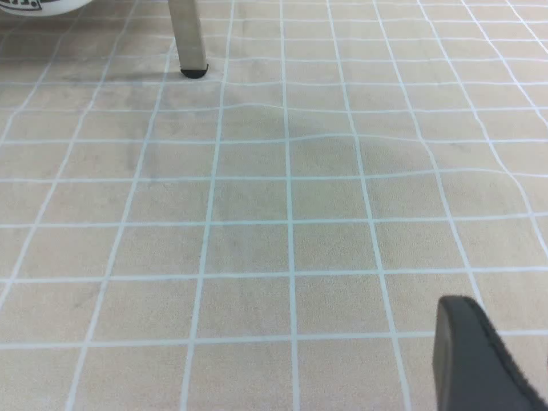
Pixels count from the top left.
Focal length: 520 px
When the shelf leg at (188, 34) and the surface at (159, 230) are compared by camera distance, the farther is the shelf leg at (188, 34).
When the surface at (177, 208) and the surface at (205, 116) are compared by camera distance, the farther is the surface at (205, 116).
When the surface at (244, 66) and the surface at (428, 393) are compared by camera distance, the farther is the surface at (244, 66).
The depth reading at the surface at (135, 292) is 10 inches.
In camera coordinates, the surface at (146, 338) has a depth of 9 inches.
